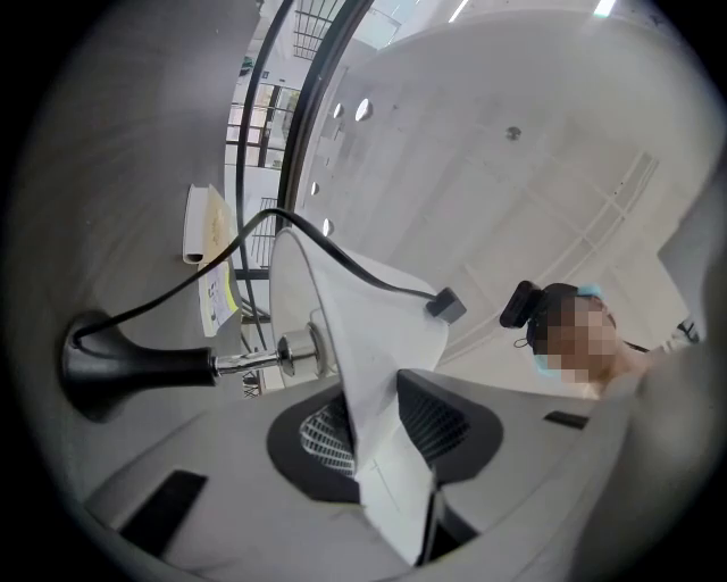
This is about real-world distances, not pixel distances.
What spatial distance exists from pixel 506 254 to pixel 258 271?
287.5 cm

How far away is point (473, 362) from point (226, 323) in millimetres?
3164

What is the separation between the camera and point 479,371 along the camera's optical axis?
7.625 ft

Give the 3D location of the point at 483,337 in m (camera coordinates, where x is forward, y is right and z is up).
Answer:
(2.322, 1.803, -0.757)

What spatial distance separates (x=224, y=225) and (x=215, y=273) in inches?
5.75

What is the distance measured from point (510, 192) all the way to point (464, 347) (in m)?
2.525

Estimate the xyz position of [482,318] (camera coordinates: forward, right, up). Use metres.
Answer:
(2.368, 1.792, -0.475)

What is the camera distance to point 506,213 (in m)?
1.941

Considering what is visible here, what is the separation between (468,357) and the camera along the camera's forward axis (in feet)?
8.254

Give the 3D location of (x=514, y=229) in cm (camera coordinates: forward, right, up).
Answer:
(188.2, 203.6, 82.9)

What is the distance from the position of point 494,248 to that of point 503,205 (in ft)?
2.157

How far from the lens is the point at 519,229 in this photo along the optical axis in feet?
5.951

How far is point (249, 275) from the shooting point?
90.1 cm

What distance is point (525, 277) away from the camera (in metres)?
1.813

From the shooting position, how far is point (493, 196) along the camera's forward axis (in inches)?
80.64

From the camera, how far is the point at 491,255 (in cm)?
221.7

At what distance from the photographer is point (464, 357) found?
259.3cm
